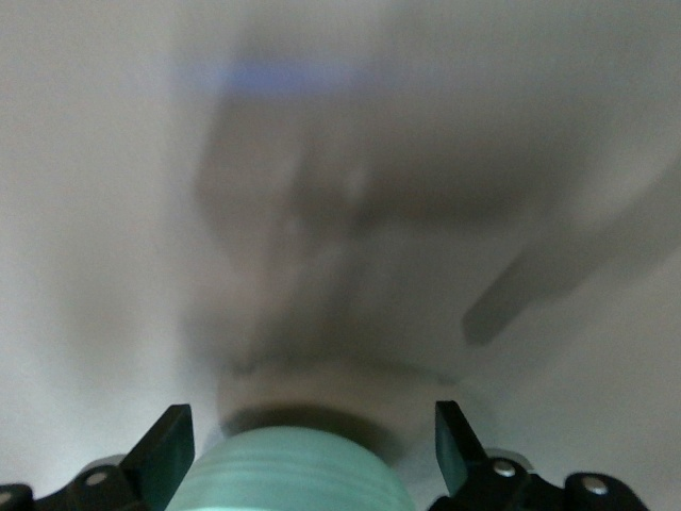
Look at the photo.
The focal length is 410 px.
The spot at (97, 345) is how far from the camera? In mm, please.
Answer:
The distance between the lens and the spot at (97, 345) is 194 mm.
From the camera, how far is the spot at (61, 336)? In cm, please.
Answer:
Measured from the camera, the spot at (61, 336) is 19.3 cm away.
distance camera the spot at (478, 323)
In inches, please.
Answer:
The estimated depth of the spot at (478, 323) from the camera is 6.3 in.
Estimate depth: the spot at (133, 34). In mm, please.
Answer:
The distance between the lens and the spot at (133, 34) is 113 mm.
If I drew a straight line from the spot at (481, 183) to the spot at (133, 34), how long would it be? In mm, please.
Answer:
From the spot at (481, 183) to the spot at (133, 34) it is 109 mm.
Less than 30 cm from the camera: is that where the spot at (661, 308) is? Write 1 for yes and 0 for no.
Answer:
1
